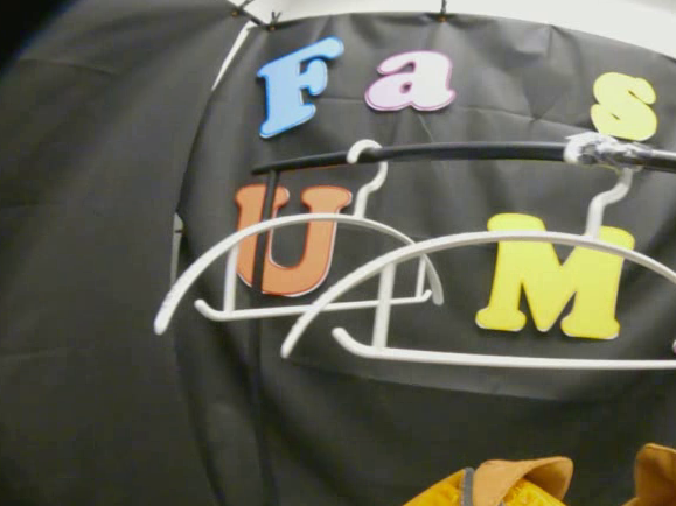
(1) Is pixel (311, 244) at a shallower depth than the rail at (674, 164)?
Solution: No
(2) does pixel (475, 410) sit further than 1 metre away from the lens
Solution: No
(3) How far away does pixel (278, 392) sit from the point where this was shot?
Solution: 85.7 centimetres
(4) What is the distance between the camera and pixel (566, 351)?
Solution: 64.7 centimetres
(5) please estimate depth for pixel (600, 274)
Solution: 62.5 centimetres
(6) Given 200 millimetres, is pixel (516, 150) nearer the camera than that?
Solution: No
